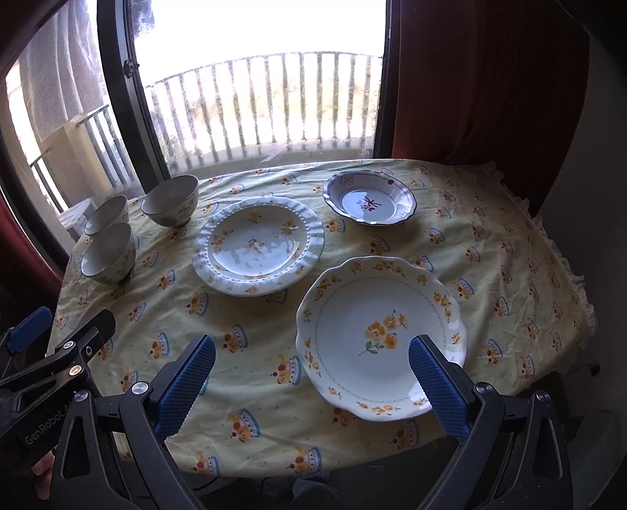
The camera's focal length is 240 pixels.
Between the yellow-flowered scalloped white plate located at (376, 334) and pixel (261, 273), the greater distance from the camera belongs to pixel (261, 273).
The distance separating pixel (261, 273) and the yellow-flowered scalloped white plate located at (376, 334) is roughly 18.1 cm.
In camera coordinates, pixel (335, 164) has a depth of 55.3 cm.
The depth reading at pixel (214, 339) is 29.3 cm.
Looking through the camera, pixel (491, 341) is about 28.1 cm away.
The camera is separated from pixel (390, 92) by 54.2 cm.
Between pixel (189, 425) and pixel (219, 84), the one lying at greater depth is pixel (219, 84).
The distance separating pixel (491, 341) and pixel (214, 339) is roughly 40.4 cm.
